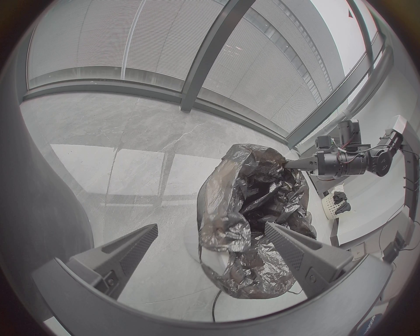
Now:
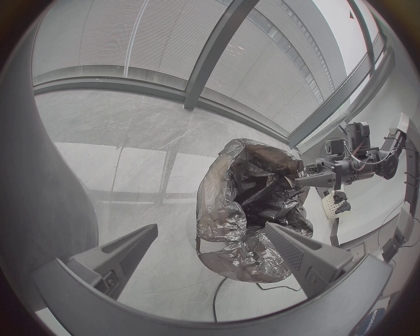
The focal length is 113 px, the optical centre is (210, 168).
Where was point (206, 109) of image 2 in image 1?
[203, 111]
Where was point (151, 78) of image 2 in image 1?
[148, 80]
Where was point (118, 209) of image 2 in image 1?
[113, 218]
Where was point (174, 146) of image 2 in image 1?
[170, 150]
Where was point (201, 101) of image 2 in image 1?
[198, 103]
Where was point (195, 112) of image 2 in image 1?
[191, 113]
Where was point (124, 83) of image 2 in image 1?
[120, 85]
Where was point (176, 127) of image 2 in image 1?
[173, 130]
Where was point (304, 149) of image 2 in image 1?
[303, 150]
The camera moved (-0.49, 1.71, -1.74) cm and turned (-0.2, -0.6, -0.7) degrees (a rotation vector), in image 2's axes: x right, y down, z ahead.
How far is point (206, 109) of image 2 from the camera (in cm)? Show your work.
Same point in image 1: (203, 111)
Lens distortion: small
Without the rotation = (203, 111) rotated by (0.2, 0.6, 0.7) degrees = (205, 110)
Shift in x = 205 - 206 = -1 px, too small to triangulate
Depth by eye ≈ 77.8 cm
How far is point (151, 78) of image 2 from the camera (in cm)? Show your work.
Same point in image 1: (148, 80)
Lens distortion: too large to triangulate
Depth by eye ≈ 55.7 cm
